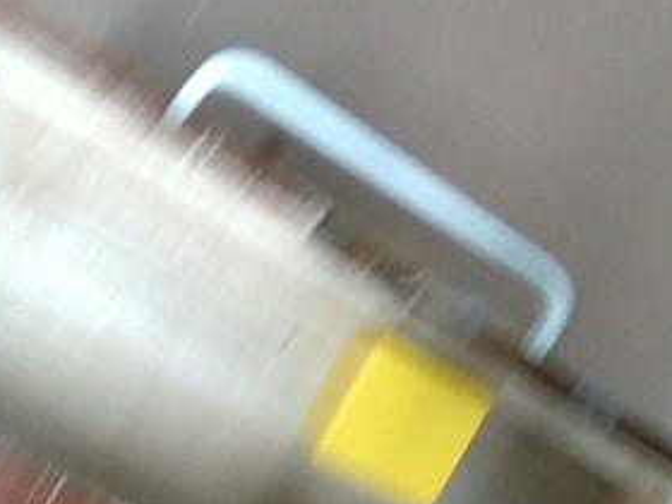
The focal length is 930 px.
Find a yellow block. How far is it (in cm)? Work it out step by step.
Position in the image: (404, 426)
Edge pixels: (357, 486), (433, 355)
Size in pixels = √((433 − 357)² + (486 − 355)²) = 151 px
Real size ≈ 5.6 cm
Distance from the camera = focal length × real size / size in pixels = 930 × 5.6 / 151 = 34.5 cm
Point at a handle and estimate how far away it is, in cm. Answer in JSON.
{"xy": [380, 178], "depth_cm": 48.4}
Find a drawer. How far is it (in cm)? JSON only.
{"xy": [142, 296], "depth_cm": 36.4}
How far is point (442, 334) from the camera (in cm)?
34.0
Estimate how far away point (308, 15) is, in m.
0.474
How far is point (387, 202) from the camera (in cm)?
49.2
